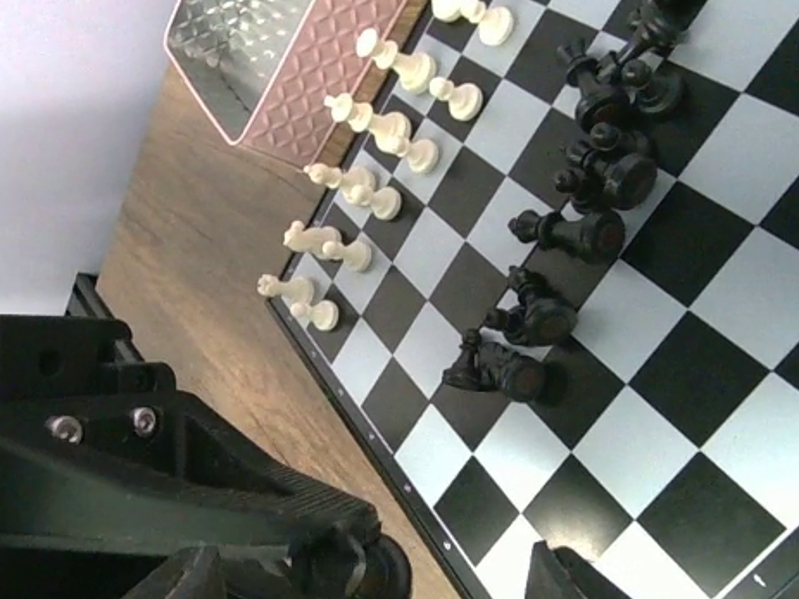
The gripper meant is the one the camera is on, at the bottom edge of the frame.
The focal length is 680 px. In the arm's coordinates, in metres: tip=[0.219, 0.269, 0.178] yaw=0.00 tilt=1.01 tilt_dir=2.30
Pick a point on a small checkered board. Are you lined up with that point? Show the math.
Small checkered board: at (725, 453)
Where the gripper would land if lowered straight down: (751, 550)
Offset right in the image ~ -0.004 m
Offset up in the image ~ 0.028 m
Image right, in the arm's axes = (cos(yaw), sin(yaw)) = (cos(0.00), sin(0.00)) = (1.000, 0.000)
Image up, in the arm's axes = (-sin(yaw), cos(yaw)) = (0.000, 1.000)
Move = offset right * image right + offset up * image up = -0.004 * (1.000, 0.000) + 0.028 * (0.000, 1.000) = (-0.004, 0.028) m
New position = tip + move = (0.219, 0.269) + (-0.004, 0.028) = (0.215, 0.297) m
Length of the move = sqrt((-0.004)**2 + 0.028**2) = 0.028 m
Lined up (within 0.02 m)? 0.028 >= 0.02, so no
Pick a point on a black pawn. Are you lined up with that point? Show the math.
Black pawn: at (661, 92)
Where the gripper would land if lowered straight down: (751, 550)
Offset right in the image ~ -0.005 m
Offset up in the image ~ 0.147 m
Image right, in the arm's axes = (cos(yaw), sin(yaw)) = (cos(0.00), sin(0.00)) = (1.000, 0.000)
Image up, in the arm's axes = (-sin(yaw), cos(yaw)) = (0.000, 1.000)
Move = offset right * image right + offset up * image up = -0.005 * (1.000, 0.000) + 0.147 * (0.000, 1.000) = (-0.005, 0.147) m
New position = tip + move = (0.219, 0.269) + (-0.005, 0.147) = (0.214, 0.416) m
Length of the move = sqrt((-0.005)**2 + 0.147**2) = 0.147 m
Lined up (within 0.02 m)? 0.147 >= 0.02, so no
